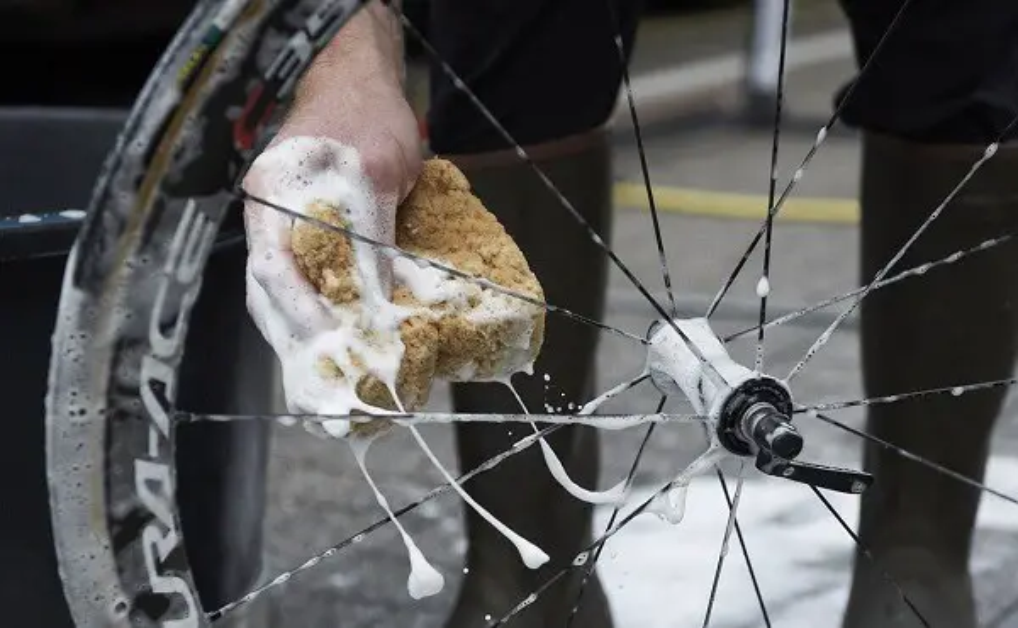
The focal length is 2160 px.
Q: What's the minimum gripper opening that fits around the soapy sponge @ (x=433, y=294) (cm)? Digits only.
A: 10.4
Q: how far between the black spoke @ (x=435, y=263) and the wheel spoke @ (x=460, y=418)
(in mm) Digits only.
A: 73
